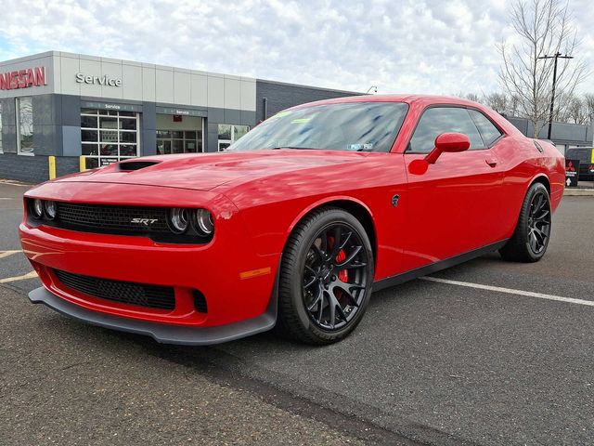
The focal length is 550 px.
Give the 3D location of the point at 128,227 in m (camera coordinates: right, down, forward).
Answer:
(-0.81, 0.02, 2.64)

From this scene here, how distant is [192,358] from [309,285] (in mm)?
718

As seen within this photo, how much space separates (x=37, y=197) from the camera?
3.07 metres

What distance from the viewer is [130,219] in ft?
8.60

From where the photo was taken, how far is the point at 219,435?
210 cm

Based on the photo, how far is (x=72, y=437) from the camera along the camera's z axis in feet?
6.82

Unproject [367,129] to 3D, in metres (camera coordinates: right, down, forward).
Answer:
(0.49, -0.65, 3.80)

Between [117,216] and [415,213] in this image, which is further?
[415,213]

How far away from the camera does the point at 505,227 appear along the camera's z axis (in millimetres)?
4738

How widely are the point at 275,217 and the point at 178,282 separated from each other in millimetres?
550

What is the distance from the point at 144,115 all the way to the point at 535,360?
22401mm

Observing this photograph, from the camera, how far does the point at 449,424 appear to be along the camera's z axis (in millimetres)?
2186

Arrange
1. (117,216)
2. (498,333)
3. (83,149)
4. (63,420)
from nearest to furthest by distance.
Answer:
1. (63,420)
2. (117,216)
3. (498,333)
4. (83,149)

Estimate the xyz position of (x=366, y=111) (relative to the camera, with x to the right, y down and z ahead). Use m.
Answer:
(0.50, -0.82, 3.98)

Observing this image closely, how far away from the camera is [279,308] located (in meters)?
2.79

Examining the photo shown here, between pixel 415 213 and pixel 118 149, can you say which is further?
pixel 118 149

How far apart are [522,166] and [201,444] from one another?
12.7ft

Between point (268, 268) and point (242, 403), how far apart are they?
2.12 feet

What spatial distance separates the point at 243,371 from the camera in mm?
2676

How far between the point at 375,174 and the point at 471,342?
1115mm

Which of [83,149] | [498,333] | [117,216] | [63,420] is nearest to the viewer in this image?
[63,420]

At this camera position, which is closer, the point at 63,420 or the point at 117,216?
the point at 63,420

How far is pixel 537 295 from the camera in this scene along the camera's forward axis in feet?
13.4
